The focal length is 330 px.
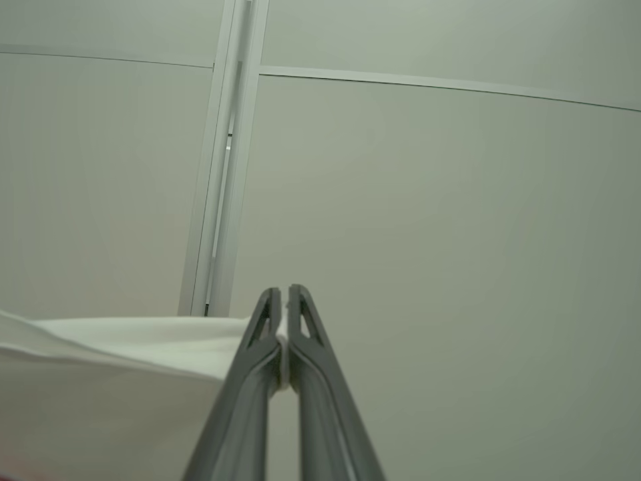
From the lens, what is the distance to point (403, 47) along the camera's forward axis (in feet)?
1.637

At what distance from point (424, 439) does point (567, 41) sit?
1.922ft

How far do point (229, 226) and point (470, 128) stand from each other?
0.359 m

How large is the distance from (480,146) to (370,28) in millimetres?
229

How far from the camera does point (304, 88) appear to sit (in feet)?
1.600

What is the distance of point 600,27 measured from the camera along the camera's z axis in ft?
1.690

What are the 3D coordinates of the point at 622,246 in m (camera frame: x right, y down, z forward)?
(0.400, 0.009, 0.471)

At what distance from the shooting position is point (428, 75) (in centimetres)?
49.4

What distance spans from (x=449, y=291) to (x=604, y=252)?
21.3 cm

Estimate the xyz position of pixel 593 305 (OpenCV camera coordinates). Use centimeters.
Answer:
(35.7, 8.6, 45.8)

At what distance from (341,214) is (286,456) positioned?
0.343 meters

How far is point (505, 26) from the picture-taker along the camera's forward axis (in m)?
0.509

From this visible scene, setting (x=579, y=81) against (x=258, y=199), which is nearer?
(x=258, y=199)

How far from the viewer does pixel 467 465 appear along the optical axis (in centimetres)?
42.5

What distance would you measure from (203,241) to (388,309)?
26.9 cm

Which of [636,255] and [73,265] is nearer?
[73,265]

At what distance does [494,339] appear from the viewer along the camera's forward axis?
44.9cm

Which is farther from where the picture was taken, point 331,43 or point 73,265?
point 331,43

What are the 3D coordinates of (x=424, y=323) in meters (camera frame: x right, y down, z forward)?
(0.137, 0.110, 0.448)

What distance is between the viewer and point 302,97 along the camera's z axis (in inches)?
19.11

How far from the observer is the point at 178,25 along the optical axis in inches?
19.35
